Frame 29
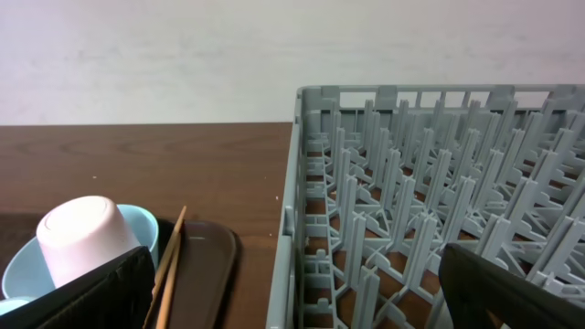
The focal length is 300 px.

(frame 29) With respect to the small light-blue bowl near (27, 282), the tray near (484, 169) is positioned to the right in the frame.
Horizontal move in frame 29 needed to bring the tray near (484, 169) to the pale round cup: left.
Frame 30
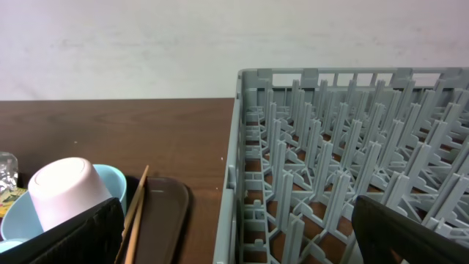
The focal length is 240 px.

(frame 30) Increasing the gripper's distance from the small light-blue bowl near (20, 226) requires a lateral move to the right.
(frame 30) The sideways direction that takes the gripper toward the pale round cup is left.
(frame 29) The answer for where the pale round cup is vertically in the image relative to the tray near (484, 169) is down.
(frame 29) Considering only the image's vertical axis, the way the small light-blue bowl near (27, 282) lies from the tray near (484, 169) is down.
